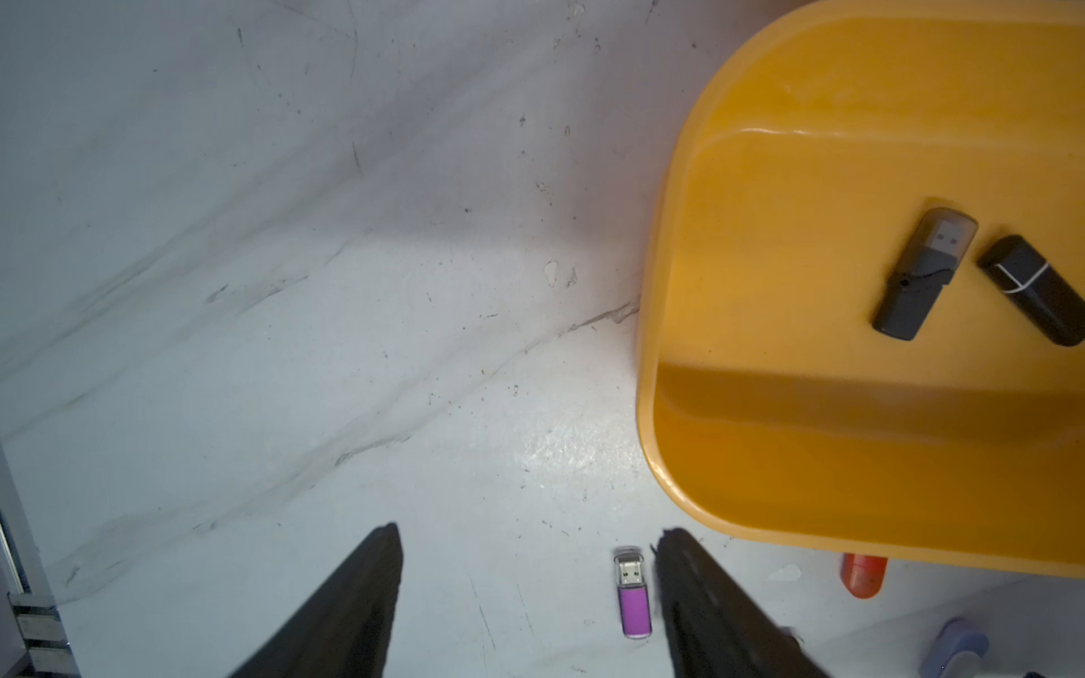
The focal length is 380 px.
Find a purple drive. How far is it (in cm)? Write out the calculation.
Pixel: (627, 561)
Edge pixels: (628, 551), (637, 638)
Size in pixels = sqrt((637 - 628)^2 + (638 - 551)^2) = 87 px
Physical size: about 5.1 cm
Distance from the camera = focal length * physical size / size in pixels = 380 * 5.1 / 87 = 22.3 cm
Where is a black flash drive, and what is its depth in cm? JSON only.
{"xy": [940, 243], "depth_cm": 16.5}
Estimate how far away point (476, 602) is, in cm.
23.6
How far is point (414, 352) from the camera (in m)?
0.205
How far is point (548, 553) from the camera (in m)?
0.225
